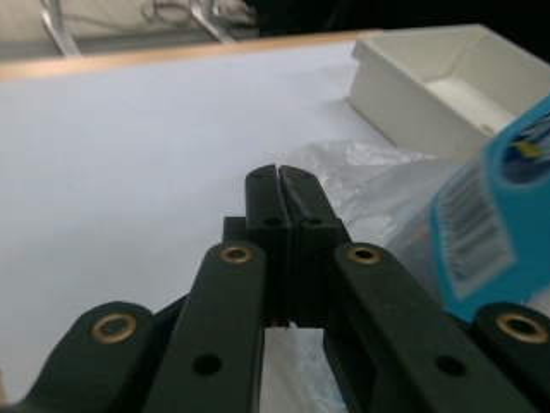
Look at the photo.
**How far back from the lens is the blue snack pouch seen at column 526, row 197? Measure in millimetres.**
about 116 millimetres

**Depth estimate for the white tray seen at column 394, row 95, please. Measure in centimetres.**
about 43.3 centimetres

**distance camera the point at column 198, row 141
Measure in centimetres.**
about 36.9 centimetres

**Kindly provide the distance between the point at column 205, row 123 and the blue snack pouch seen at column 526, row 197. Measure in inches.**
about 12.8 inches

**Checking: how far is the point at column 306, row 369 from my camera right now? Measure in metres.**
about 0.240 metres

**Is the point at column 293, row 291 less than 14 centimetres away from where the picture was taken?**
yes

